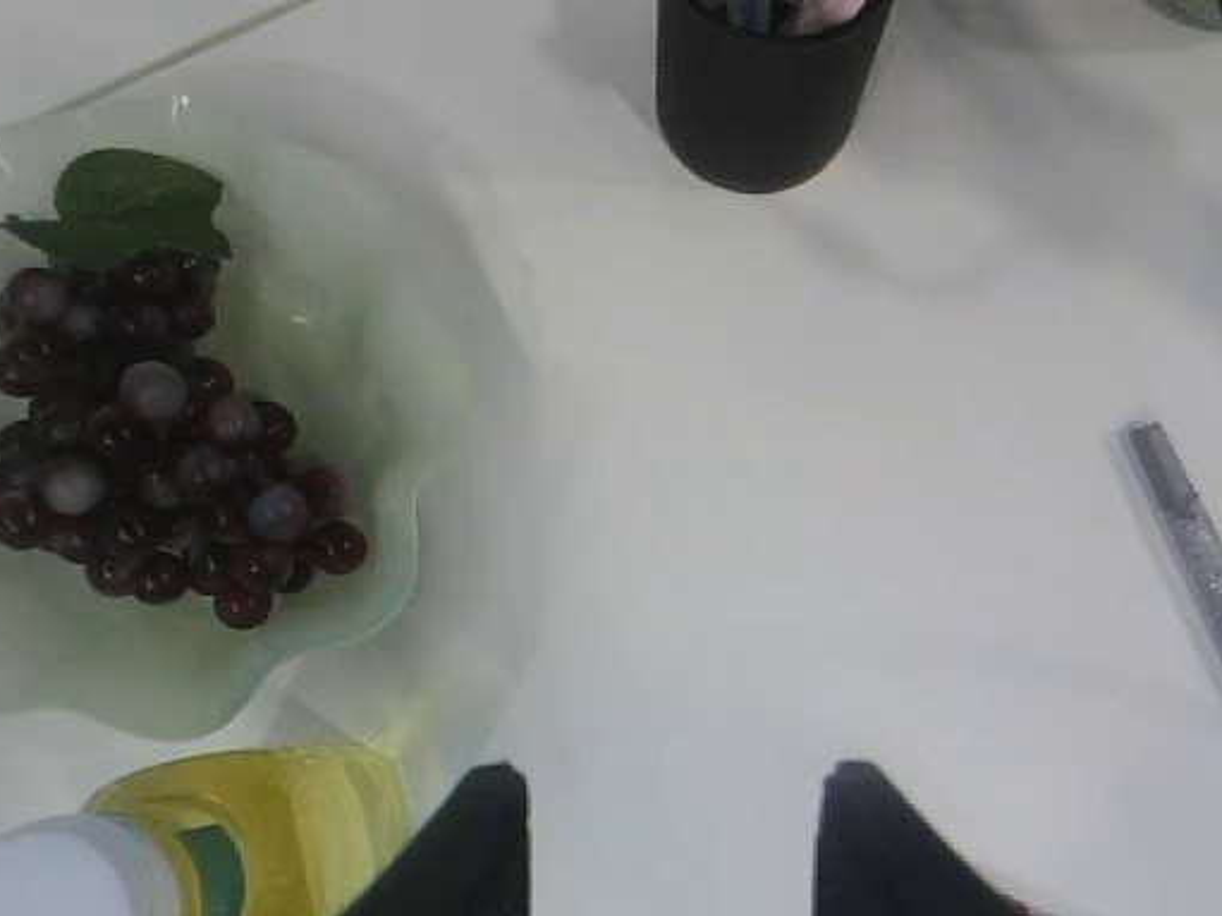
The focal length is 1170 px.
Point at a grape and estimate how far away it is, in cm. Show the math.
Position in the image: (154, 388)
Edges: (153, 362), (153, 422)
Apparent size = 422 − 362 = 60 px
Physical size ≈ 1.8 cm
Depth = focal length × physical size ÷ apparent size = 1170 × 1.8 ÷ 60 = 35.1 cm
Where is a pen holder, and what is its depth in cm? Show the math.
Position in the image: (754, 108)
Edges: (656, 96), (859, 96)
Apparent size = 859 − 656 = 203 px
Physical size ≈ 7.6 cm
Depth = focal length × physical size ÷ apparent size = 1170 × 7.6 ÷ 203 = 43.8 cm
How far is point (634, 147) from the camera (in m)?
0.472
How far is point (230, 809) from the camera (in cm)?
28.8
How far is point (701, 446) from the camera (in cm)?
45.1
